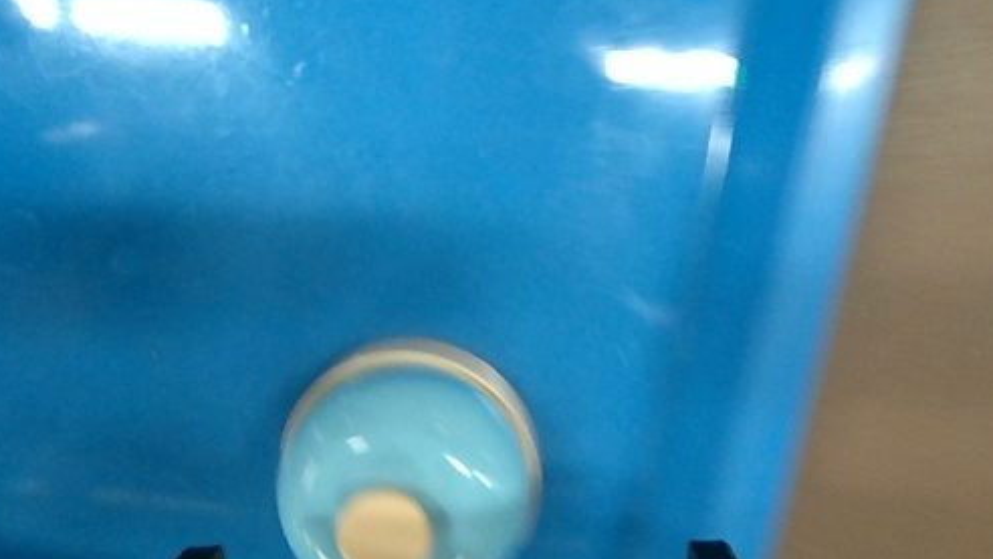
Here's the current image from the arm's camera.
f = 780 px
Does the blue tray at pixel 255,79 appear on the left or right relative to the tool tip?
Left

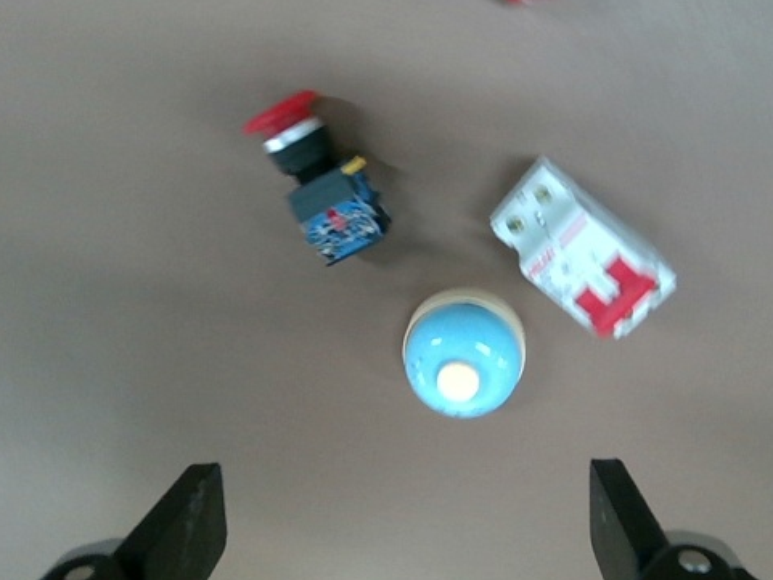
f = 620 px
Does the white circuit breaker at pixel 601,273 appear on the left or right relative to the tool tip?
Right

